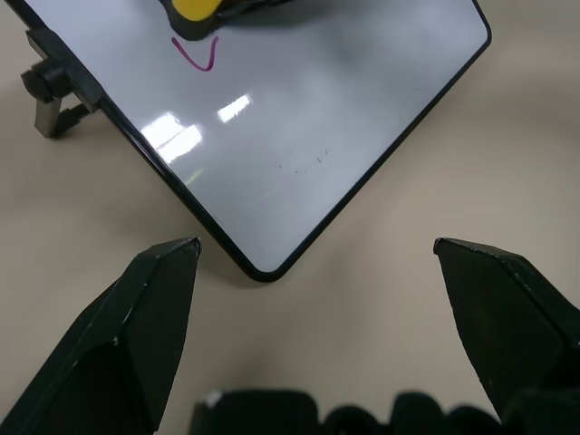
Input: distance camera pixel (548, 362)
Output: 6.2 cm
Input: Distance of pixel (333, 111) from the lens?
Output: 18.9 cm
Input: Determine whether pixel (117, 85) is positioned farther from the camera than pixel (489, 315). Answer yes or no.
Output: yes
Input: Distance of pixel (90, 311) from the lens?
Output: 6.4 cm
Input: Find the depth of pixel (431, 116).
Output: 24.3 cm
Input: More than 20 cm between the camera and pixel (188, 177)? Answer yes or no.
Output: no
Input: How far is pixel (117, 85) located from pixel (90, 311)?
Output: 10.8 cm
